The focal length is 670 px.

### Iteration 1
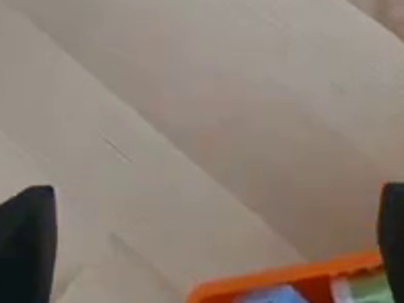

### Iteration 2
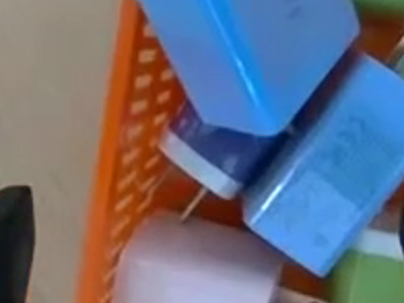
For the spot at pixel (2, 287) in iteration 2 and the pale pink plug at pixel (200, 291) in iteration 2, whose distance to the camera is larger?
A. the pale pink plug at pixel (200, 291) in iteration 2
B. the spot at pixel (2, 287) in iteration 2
A

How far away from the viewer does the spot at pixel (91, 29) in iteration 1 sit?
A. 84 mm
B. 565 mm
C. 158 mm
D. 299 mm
D

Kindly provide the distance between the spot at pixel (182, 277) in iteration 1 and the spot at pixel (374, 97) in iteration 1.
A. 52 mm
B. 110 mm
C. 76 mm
B

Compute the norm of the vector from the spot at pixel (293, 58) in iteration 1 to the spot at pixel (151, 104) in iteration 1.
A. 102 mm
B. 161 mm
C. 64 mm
C

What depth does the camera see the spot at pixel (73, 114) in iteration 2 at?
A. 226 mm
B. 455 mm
A

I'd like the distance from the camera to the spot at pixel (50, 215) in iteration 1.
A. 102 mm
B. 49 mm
A

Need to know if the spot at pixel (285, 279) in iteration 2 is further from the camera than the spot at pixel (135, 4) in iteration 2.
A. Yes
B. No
A

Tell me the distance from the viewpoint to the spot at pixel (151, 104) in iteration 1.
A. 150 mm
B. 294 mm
B

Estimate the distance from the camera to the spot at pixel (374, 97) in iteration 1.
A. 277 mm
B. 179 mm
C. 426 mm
A

